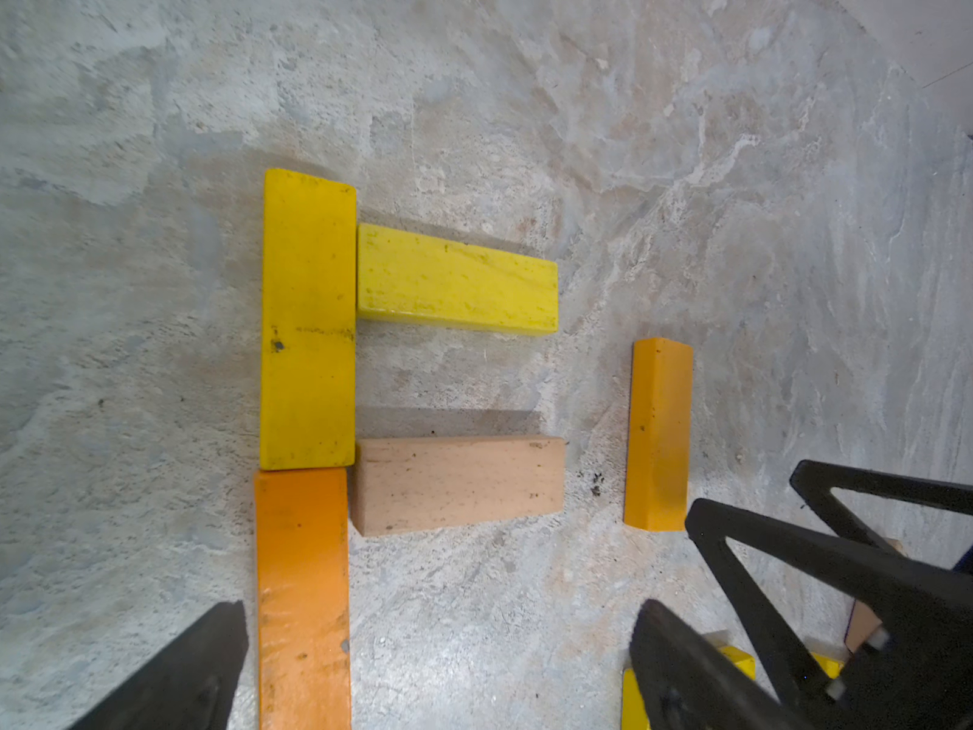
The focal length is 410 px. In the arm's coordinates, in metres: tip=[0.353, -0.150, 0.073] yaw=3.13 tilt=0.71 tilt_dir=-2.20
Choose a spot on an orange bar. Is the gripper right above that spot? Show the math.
Orange bar: at (301, 594)
Going straight down, the gripper lands at: (363, 545)
Offset right in the image ~ -0.023 m
Offset up in the image ~ -0.008 m
Image right, in the arm's axes = (cos(yaw), sin(yaw)) = (cos(3.13), sin(3.13)) = (-1.000, 0.012)
Image up, in the arm's axes = (-sin(yaw), cos(yaw)) = (-0.012, -1.000)
Move = offset right * image right + offset up * image up = -0.023 * (-1.000, 0.012) + (-0.008) * (-0.012, -1.000) = (0.023, 0.008) m
New position = tip + move = (0.353, -0.150) + (0.023, 0.008) = (0.376, -0.142) m
Length of the move = sqrt(0.023**2 + 0.008**2) = 0.024 m
Lined up (within 0.02 m)? 0.024 >= 0.02, so no
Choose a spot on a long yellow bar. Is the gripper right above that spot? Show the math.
Long yellow bar: at (307, 320)
Going straight down, the gripper lands at: (363, 545)
Offset right in the image ~ -0.025 m
Offset up in the image ~ 0.072 m
Image right, in the arm's axes = (cos(yaw), sin(yaw)) = (cos(3.13), sin(3.13)) = (-1.000, 0.012)
Image up, in the arm's axes = (-sin(yaw), cos(yaw)) = (-0.012, -1.000)
Move = offset right * image right + offset up * image up = -0.025 * (-1.000, 0.012) + 0.072 * (-0.012, -1.000) = (0.024, -0.072) m
New position = tip + move = (0.353, -0.150) + (0.024, -0.072) = (0.377, -0.222) m
Length of the move = sqrt(0.024**2 + (-0.072)**2) = 0.076 m
Lined up (within 0.02 m)? 0.076 >= 0.02, so no
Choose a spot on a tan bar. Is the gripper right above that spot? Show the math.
Tan bar: at (456, 485)
Going straight down, the gripper lands at: (363, 545)
Offset right in the image ~ 0.029 m
Offset up in the image ~ 0.020 m
Image right, in the arm's axes = (cos(yaw), sin(yaw)) = (cos(3.13), sin(3.13)) = (-1.000, 0.012)
Image up, in the arm's axes = (-sin(yaw), cos(yaw)) = (-0.012, -1.000)
Move = offset right * image right + offset up * image up = 0.029 * (-1.000, 0.012) + 0.020 * (-0.012, -1.000) = (-0.029, -0.020) m
New position = tip + move = (0.353, -0.150) + (-0.029, -0.020) = (0.324, -0.170) m
Length of the move = sqrt((-0.029)**2 + (-0.020)**2) = 0.035 m
Lined up (within 0.02 m)? 0.035 >= 0.02, so no
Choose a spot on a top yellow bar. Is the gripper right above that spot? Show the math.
Top yellow bar: at (456, 278)
Going straight down, the gripper lands at: (363, 545)
Offset right in the image ~ 0.028 m
Offset up in the image ~ 0.091 m
Image right, in the arm's axes = (cos(yaw), sin(yaw)) = (cos(3.13), sin(3.13)) = (-1.000, 0.012)
Image up, in the arm's axes = (-sin(yaw), cos(yaw)) = (-0.012, -1.000)
Move = offset right * image right + offset up * image up = 0.028 * (-1.000, 0.012) + 0.091 * (-0.012, -1.000) = (-0.029, -0.091) m
New position = tip + move = (0.353, -0.150) + (-0.029, -0.091) = (0.324, -0.241) m
Length of the move = sqrt((-0.029)**2 + (-0.091)**2) = 0.096 m
Lined up (within 0.02 m)? 0.096 >= 0.02, so no
